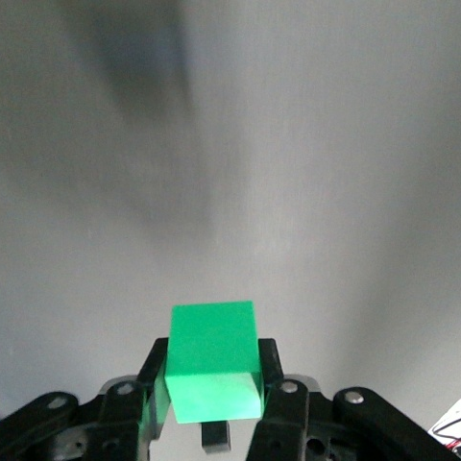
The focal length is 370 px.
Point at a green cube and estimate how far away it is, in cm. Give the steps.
Pixel: (212, 375)
Opposite edges: (208, 303), (216, 419)
Apparent size = sqrt((216 - 208)^2 + (419 - 303)^2) = 116 px
Actual size ≈ 4.4 cm
Distance = focal length * actual size / apparent size = 370 * 4.4 / 116 = 14.0 cm
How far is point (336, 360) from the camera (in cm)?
41.3
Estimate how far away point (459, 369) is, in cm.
45.7
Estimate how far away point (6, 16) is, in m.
0.16
